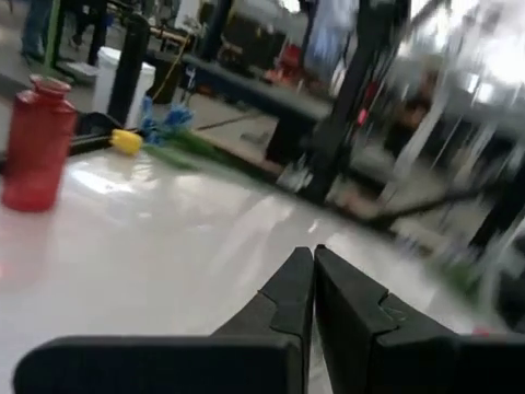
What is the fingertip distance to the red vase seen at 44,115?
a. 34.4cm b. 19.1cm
a
